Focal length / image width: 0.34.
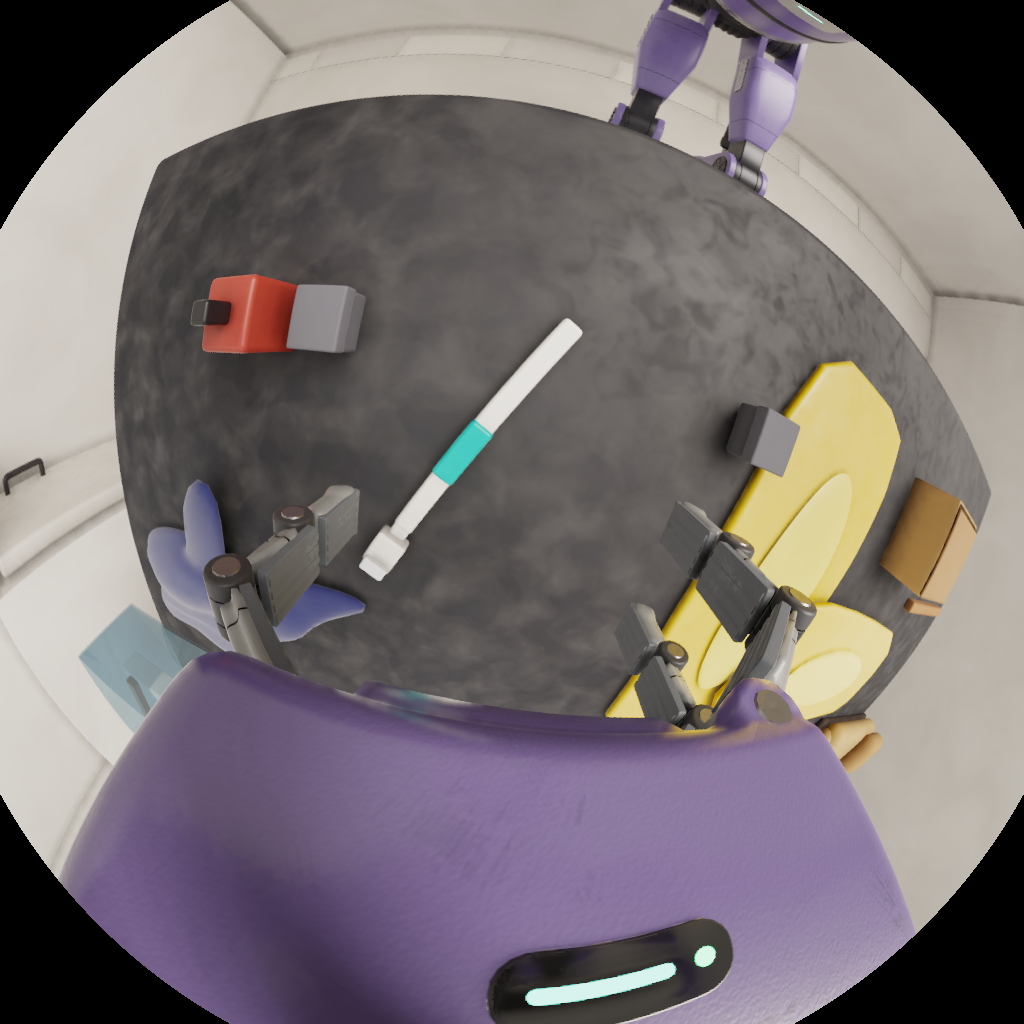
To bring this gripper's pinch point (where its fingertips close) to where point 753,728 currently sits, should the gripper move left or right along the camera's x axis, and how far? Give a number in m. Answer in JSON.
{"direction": "right", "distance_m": 0.034}

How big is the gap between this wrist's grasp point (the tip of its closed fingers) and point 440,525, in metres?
0.14

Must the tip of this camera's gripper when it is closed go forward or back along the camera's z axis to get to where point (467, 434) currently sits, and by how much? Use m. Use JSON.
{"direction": "forward", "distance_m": 0.090}

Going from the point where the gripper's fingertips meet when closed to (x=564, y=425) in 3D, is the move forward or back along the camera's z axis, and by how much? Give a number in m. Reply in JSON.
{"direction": "forward", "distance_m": 0.102}

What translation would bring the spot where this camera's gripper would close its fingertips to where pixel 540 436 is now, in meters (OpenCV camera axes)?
(0.023, -0.069, 0.106)

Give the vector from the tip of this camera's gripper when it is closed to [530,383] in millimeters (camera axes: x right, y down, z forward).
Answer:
(15, -100, 79)

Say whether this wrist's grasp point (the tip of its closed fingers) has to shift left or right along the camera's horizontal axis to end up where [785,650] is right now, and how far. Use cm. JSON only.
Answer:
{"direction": "right", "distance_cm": 5.8}

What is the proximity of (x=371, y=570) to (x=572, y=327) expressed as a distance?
23.7cm

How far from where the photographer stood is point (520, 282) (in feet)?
0.68

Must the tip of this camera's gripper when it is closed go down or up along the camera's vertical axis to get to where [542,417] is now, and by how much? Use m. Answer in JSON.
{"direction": "up", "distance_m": 0.081}

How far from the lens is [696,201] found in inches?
6.73

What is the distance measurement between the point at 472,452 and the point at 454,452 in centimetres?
1.3

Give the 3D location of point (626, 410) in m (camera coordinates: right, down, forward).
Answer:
(0.085, -0.075, 0.244)

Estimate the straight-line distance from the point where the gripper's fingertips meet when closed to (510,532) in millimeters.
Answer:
137

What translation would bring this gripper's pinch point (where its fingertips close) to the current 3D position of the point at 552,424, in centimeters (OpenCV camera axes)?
(3.2, -7.7, 10.2)

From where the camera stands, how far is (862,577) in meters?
0.32

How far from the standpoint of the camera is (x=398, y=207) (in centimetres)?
18.0

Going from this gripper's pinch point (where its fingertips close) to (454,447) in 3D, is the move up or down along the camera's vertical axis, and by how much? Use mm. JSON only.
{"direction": "up", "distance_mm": 58}

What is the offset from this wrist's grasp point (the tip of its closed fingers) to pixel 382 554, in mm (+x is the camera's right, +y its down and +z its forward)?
(-103, 21, 125)

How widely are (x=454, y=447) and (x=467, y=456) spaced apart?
11 mm
